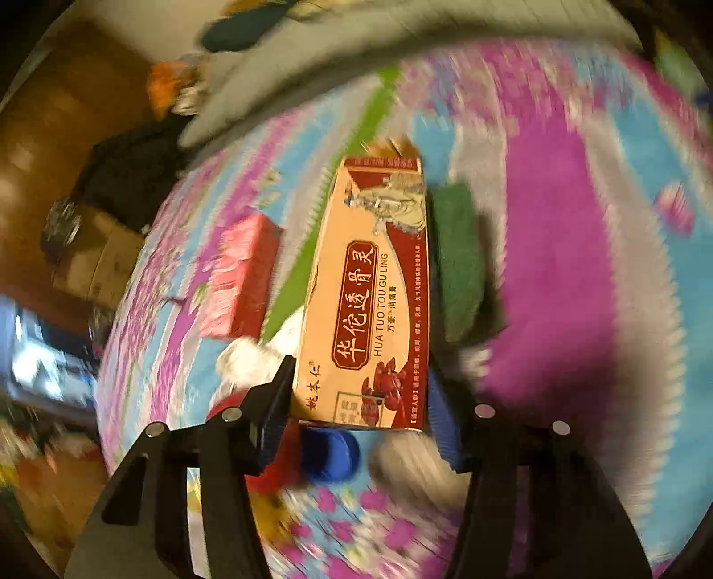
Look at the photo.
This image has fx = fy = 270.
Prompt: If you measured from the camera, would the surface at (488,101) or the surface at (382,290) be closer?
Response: The surface at (382,290).

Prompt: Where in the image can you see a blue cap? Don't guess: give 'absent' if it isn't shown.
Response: (332,454)

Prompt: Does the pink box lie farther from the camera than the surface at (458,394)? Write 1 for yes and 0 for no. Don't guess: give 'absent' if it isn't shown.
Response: 1

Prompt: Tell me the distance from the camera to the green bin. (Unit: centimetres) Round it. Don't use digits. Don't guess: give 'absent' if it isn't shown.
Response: absent

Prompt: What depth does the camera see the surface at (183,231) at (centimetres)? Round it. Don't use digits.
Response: Fifty-three centimetres.

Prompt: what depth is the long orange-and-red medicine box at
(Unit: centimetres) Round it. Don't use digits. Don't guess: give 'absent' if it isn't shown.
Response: Twelve centimetres.

